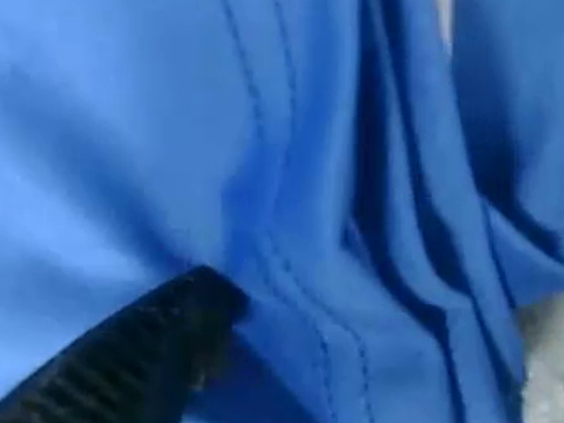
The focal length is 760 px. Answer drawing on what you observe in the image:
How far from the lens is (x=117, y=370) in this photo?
0.333ft

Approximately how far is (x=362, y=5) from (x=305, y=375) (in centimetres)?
6.2

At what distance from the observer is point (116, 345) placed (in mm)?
105

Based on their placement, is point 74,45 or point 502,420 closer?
point 74,45

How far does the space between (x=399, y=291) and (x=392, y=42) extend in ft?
0.123

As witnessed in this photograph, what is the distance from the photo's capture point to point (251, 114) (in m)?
0.104

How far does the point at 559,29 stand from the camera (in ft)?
0.305

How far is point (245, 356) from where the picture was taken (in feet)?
0.409

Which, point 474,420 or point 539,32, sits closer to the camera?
point 539,32

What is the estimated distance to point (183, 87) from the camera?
10.3 centimetres

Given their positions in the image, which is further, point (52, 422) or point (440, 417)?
point (440, 417)

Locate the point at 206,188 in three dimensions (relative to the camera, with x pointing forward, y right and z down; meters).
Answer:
(0.111, -0.011, -0.003)

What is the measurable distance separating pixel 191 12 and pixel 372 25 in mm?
23

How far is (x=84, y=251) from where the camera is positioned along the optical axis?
0.116 meters

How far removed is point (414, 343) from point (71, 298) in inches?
2.11

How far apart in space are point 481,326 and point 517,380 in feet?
0.036

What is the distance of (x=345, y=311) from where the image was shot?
0.113 m

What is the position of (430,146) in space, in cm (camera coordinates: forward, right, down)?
(10.2, 2.0, -0.9)

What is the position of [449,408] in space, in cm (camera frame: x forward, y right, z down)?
(12.0, 2.6, 3.1)

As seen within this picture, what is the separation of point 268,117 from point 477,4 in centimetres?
3.0

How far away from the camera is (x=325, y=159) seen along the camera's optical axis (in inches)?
3.92
